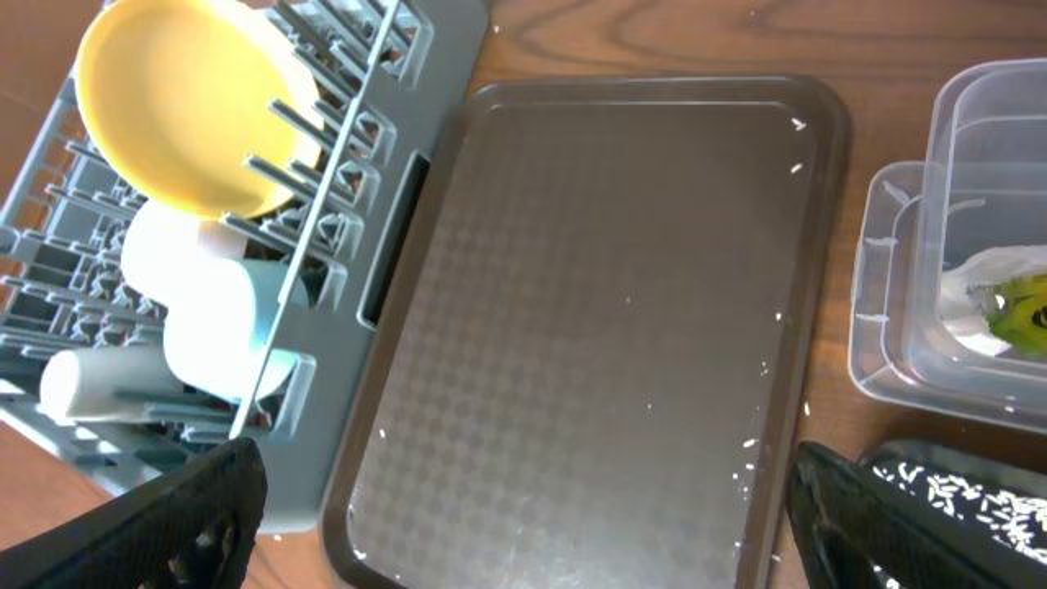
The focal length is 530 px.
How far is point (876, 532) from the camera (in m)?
0.072
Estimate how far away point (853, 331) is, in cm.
29.6
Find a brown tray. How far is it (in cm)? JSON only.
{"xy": [591, 349], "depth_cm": 35.9}
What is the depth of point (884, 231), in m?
0.304
